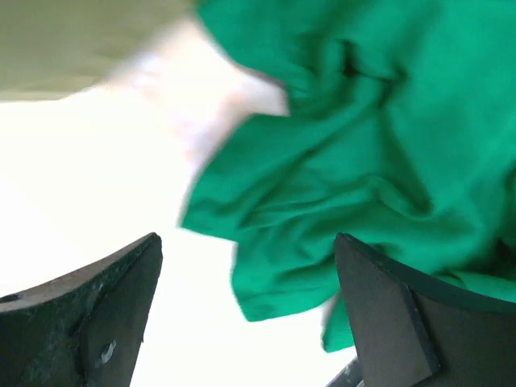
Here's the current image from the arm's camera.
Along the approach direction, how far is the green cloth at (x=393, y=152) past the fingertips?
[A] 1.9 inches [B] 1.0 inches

A

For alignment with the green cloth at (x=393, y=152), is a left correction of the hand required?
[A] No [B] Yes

A

